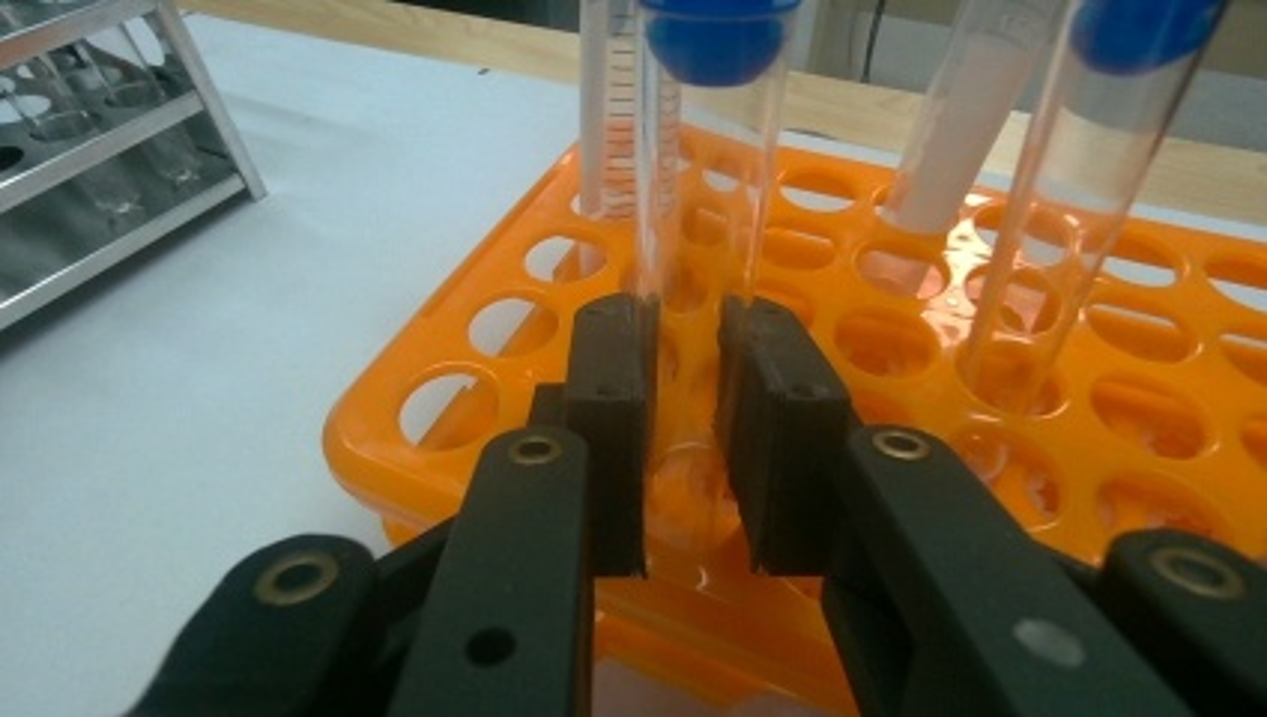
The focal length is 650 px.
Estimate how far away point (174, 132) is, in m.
0.210
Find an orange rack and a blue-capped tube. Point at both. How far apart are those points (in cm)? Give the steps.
Orange rack: at (1137, 455), depth ≈ 10.4 cm
Blue-capped tube: at (1134, 43), depth ≈ 6.8 cm
Offset across the image ≈ 5.7 cm
Depth offset = 10.4 - 6.8 = 3.6 cm
Total distance = sqrt(offset across the image^2 + depth offset^2) = sqrt(5.7^2 + 3.6^2) = 6.7 cm
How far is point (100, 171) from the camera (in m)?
0.197
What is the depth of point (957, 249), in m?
0.139
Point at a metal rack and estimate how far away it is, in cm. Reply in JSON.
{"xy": [58, 246], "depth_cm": 19.3}
